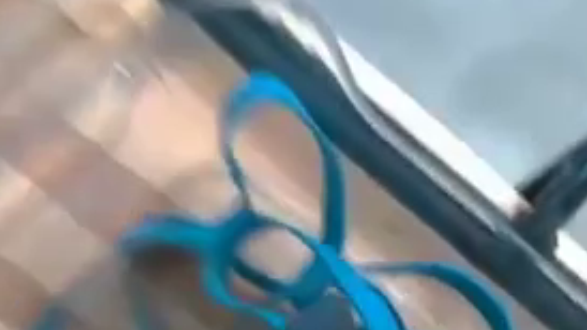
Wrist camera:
Operator: closer one? the spot at (401,245) / the spot at (435,9)
Robot: spot at (401,245)
Operator: How far away from the viewer does the spot at (251,118) sit (mm)? Leave out the unit.
Robot: 314
Operator: Can you measure the spot at (71,202) to the spot at (401,245) (mm)? Leave out the unit.
Robot: 134
Operator: What's the distance to the spot at (570,301) from the camera position (mm)? Leave out the unit.
Robot: 290
Operator: If you stretched a string from the spot at (112,95) straight to the spot at (251,118), how long would it be (mm)? Leave out the unit.
Robot: 57
Operator: What's the distance from my viewpoint to the spot at (170,121) (mm)? Leave out the unit.
Robot: 307
Operator: How far off is the spot at (112,95) from whoever took this picture (mm)? Leave out the unit.
Robot: 306
